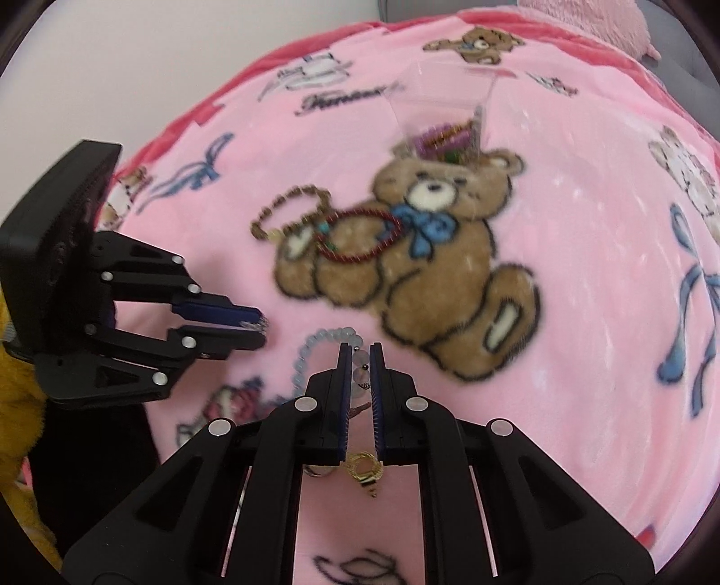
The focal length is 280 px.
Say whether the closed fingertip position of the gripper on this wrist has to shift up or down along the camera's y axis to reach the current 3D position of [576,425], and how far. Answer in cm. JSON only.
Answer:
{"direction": "down", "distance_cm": 4.2}

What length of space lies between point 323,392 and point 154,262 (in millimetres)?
143

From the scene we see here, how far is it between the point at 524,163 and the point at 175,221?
15.71 inches

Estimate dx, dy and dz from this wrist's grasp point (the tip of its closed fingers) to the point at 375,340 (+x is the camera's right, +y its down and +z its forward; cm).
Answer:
(0.9, -0.3, 3.5)

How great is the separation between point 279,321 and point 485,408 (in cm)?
14.3

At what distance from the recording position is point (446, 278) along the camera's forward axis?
0.560ft

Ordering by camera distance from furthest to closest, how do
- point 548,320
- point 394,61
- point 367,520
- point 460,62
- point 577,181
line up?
point 394,61
point 460,62
point 577,181
point 548,320
point 367,520

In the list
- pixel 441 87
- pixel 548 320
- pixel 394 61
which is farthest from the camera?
pixel 394 61

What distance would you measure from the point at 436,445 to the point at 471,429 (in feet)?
0.051

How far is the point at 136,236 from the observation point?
0.292 meters

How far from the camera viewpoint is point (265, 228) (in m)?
0.238

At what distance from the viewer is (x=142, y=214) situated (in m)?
0.310

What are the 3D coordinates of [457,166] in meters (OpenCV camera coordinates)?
(0.091, -0.108, 0.225)

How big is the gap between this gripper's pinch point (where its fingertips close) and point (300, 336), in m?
0.062

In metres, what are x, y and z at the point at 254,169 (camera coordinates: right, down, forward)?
(-0.127, -0.142, 0.304)

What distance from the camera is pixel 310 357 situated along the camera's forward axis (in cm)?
16.8

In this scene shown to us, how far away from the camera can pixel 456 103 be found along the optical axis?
184 millimetres

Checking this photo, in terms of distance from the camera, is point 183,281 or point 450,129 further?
point 450,129

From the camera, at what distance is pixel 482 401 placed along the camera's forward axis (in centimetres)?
12.9

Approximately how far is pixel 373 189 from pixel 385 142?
0.082m

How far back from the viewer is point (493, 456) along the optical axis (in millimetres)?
56

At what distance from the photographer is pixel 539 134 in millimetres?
221

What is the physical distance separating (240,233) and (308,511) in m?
0.235

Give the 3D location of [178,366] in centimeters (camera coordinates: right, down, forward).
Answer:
(-9.3, 4.3, 11.8)

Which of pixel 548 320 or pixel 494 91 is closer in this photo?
pixel 548 320

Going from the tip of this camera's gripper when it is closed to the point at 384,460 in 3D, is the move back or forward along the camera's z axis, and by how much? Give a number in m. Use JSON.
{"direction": "back", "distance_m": 0.061}
